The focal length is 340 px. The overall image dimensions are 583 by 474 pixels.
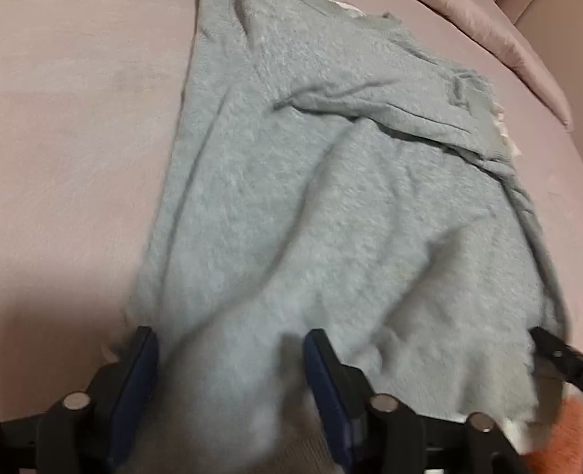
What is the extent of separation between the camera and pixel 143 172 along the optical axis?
0.488ft

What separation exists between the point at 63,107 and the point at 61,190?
5.7 cm

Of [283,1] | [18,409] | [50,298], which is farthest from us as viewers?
[283,1]

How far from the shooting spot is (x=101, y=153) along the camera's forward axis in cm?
14.5

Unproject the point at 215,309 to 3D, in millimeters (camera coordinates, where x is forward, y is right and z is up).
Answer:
(131, -30, -28)

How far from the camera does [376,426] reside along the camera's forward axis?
0.238ft

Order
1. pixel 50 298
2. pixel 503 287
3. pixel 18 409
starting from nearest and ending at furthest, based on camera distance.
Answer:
pixel 18 409, pixel 50 298, pixel 503 287

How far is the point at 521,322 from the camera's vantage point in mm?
222

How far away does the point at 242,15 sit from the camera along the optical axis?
0.803 feet

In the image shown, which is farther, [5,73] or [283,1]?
[283,1]

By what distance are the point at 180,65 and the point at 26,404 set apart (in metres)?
0.205

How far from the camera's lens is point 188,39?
209mm

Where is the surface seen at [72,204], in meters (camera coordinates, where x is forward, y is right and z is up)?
(0.128, -0.096, 0.016)

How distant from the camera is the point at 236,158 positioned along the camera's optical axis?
0.171 m

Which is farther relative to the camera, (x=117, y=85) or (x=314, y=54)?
(x=314, y=54)

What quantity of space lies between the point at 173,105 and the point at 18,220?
0.337ft

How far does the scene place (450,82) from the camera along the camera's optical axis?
356mm

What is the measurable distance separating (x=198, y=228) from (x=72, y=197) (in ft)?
0.197

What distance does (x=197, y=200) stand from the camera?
0.151 metres

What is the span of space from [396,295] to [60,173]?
18.1 cm

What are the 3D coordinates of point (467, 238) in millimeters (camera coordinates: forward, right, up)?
(212, 121, 0)

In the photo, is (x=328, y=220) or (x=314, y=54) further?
(x=314, y=54)

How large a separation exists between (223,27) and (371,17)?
225 mm
